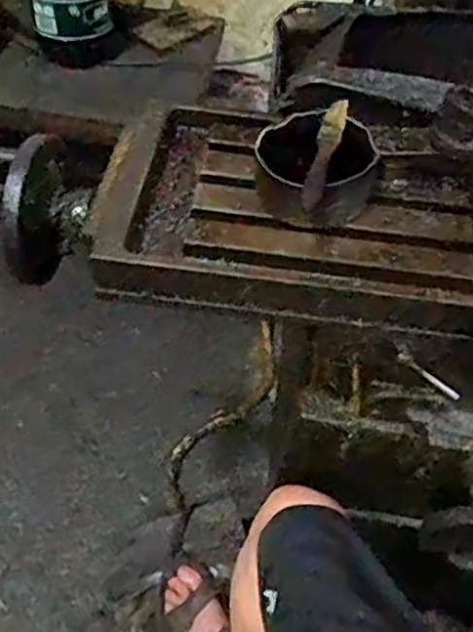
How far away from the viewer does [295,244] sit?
600mm

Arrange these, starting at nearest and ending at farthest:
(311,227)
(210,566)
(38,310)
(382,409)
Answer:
(311,227) < (382,409) < (210,566) < (38,310)

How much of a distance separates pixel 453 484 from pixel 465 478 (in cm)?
2.3

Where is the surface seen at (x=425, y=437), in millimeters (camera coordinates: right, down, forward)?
(196, 124, 693)

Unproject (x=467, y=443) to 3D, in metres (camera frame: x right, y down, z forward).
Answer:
(0.235, 0.129, 0.679)

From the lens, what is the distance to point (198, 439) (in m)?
1.433

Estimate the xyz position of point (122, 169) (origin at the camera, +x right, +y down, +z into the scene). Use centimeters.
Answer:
(-11.4, -14.6, 65.7)

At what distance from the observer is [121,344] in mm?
1538

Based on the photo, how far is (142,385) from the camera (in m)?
1.485

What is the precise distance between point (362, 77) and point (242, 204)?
0.235m

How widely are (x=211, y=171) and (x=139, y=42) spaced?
1007 millimetres

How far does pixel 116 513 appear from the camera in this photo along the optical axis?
135.4 centimetres

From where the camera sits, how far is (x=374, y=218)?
2.046 ft

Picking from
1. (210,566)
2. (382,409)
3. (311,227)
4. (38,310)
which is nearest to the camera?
(311,227)

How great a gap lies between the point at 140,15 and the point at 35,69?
299mm

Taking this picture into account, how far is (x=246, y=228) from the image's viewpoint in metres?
0.614

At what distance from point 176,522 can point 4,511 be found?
15.65 inches

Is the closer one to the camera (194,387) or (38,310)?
(194,387)

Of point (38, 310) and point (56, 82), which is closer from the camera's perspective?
point (56, 82)

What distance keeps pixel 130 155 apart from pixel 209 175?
86 millimetres

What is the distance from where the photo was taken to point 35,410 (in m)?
1.470

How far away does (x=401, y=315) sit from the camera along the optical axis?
0.586 metres

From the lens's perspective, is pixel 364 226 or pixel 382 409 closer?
pixel 364 226
